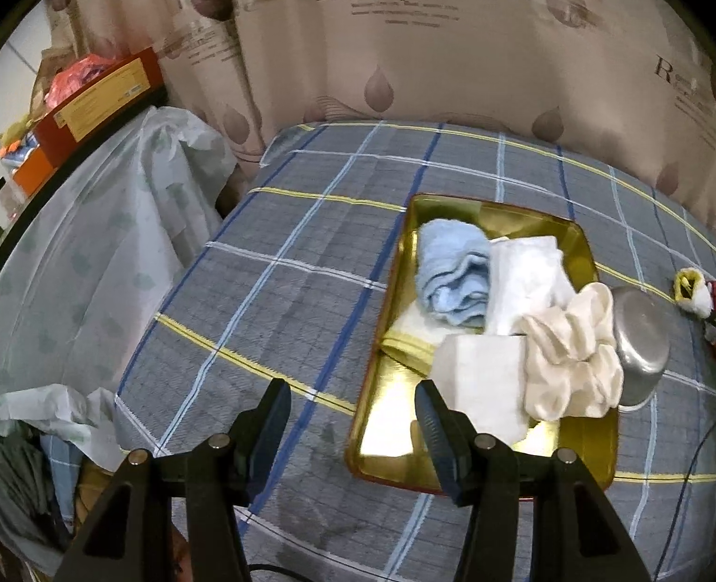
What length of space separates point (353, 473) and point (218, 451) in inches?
3.66

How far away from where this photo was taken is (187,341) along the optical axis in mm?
245

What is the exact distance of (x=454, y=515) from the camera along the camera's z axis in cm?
14.2

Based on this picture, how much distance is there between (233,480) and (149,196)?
27.67 inches

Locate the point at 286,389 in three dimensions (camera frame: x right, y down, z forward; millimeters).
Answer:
(-29, 40, 110)

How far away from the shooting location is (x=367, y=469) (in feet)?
0.554

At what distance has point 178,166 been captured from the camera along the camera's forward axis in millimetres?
576

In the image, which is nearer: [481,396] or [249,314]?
[481,396]

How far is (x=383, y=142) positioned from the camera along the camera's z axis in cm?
41.0

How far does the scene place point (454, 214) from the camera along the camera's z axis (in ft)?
0.855

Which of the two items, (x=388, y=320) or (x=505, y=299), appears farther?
(x=388, y=320)

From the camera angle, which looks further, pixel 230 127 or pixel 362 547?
pixel 230 127

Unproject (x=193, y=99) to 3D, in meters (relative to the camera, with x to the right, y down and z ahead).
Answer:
(-0.403, -0.485, 0.515)

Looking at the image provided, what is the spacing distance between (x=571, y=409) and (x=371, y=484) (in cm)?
13.8

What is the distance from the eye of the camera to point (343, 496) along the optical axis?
0.160 meters

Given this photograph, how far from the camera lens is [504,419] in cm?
13.8

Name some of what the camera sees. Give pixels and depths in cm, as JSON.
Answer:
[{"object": "blue towel", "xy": [453, 274], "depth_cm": 17.7}, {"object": "gold tray", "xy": [390, 288], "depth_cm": 20.2}, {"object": "white block", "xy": [484, 382], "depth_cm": 13.7}]

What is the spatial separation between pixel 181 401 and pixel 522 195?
1.446 ft
